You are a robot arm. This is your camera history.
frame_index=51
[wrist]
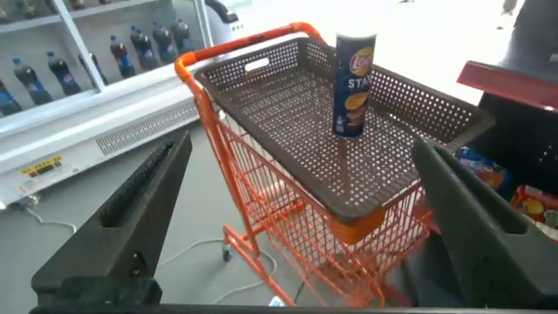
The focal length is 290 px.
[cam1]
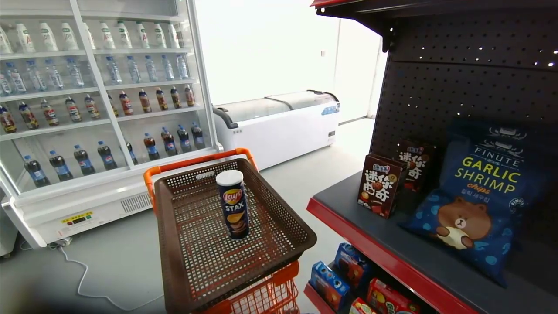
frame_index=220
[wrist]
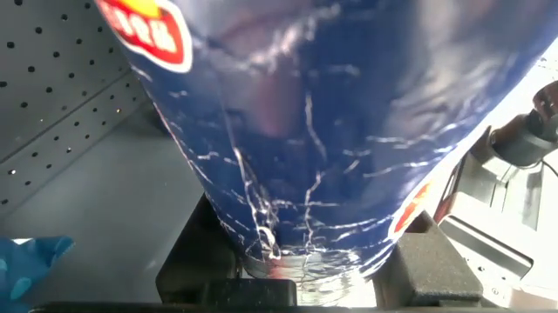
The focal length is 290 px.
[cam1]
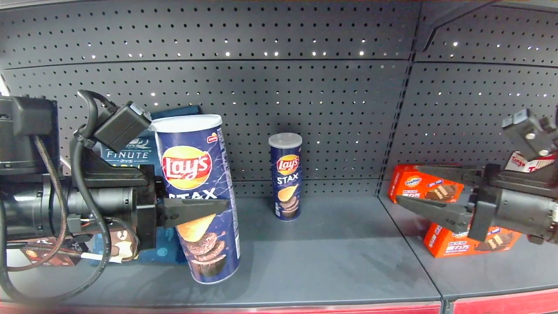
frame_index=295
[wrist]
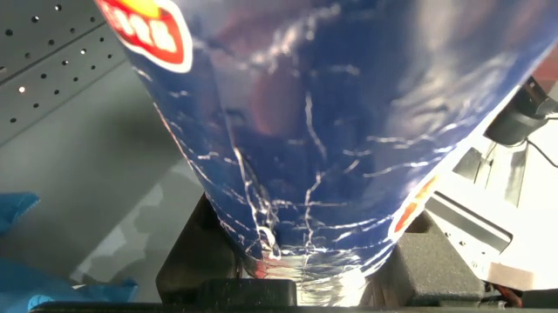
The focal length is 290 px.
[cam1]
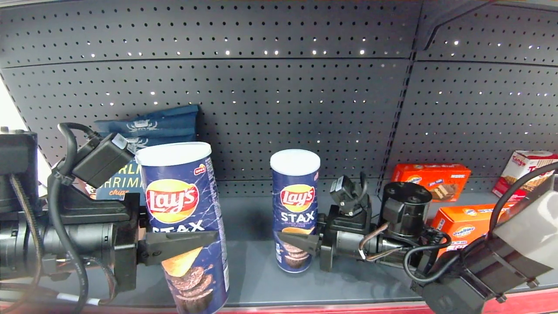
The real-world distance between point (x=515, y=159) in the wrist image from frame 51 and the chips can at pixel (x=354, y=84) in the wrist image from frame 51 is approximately 37.6 centimetres.
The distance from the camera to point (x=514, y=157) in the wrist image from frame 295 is 38.3 centimetres.
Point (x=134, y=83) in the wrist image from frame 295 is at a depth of 32.6 centimetres.
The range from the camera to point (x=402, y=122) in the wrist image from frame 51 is 45.9 centimetres.
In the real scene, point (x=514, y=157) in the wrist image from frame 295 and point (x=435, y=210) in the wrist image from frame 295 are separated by 14.7 centimetres, point to point.
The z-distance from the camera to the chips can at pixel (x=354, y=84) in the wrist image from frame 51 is 39.2 centimetres.
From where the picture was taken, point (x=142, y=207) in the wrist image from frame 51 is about 8.3 centimetres away.
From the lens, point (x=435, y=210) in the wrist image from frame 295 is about 34.9 centimetres away.
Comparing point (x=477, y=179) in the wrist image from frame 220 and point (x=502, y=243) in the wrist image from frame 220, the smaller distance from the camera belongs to point (x=502, y=243) in the wrist image from frame 220.
